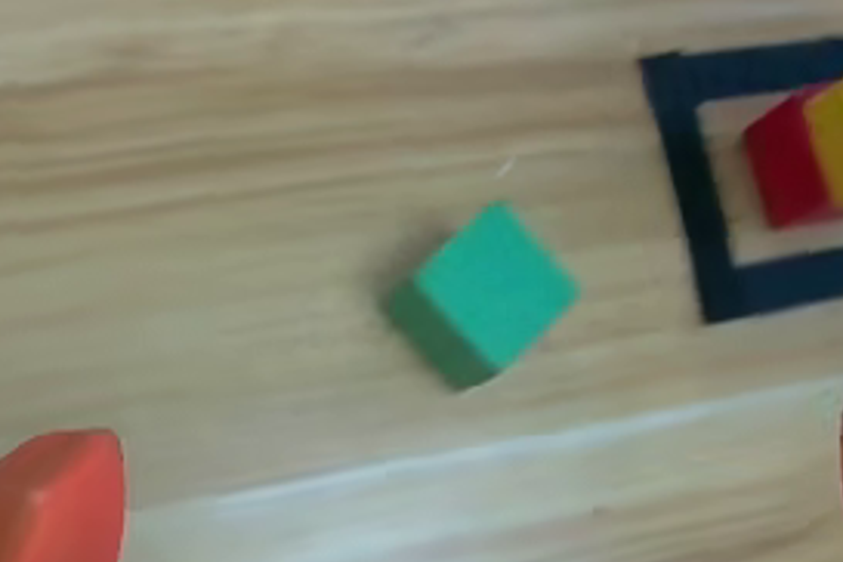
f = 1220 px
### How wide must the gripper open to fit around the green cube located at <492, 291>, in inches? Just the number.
2.1

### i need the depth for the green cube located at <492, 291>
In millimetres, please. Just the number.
373

